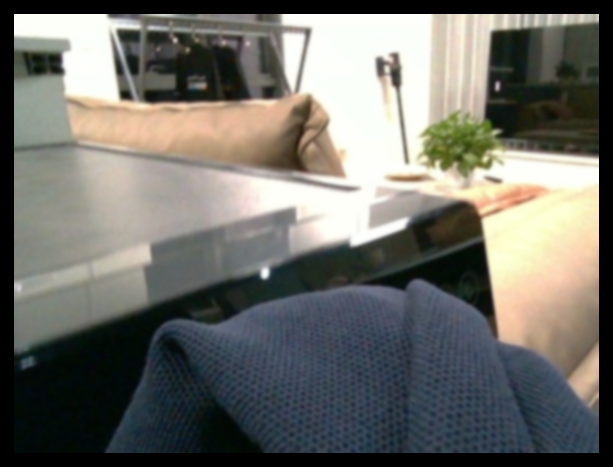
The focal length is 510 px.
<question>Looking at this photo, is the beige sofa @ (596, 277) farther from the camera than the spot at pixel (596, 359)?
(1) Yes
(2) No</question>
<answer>1</answer>
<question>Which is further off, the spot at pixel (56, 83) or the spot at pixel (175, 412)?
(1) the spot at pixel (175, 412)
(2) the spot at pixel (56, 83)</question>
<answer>2</answer>
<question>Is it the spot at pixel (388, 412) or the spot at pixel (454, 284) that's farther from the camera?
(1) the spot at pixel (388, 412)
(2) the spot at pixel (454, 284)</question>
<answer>2</answer>
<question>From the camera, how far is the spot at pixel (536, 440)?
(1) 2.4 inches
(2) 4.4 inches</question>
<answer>1</answer>
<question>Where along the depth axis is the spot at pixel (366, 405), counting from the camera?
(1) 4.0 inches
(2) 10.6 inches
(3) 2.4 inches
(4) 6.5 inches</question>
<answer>3</answer>
